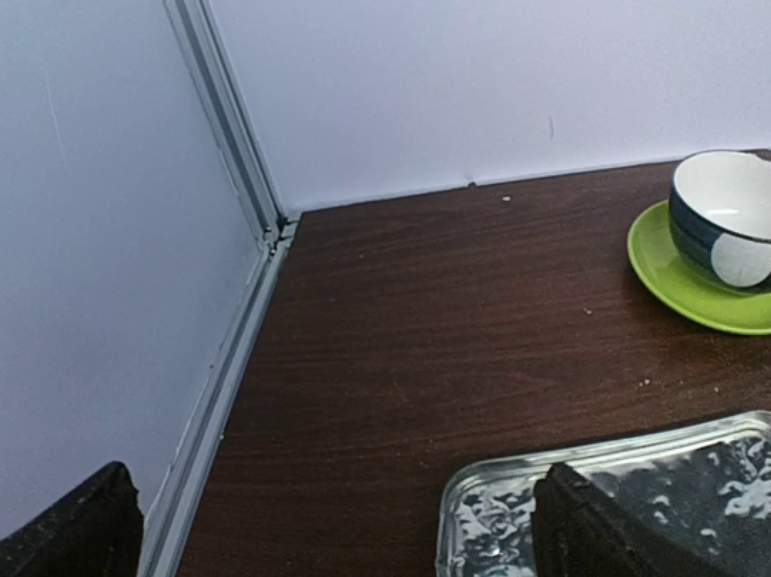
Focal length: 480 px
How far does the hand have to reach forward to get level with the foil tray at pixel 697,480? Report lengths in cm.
4.3 centimetres
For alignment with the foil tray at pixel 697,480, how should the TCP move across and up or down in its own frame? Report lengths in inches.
6.8 inches to the right, then 3.2 inches down
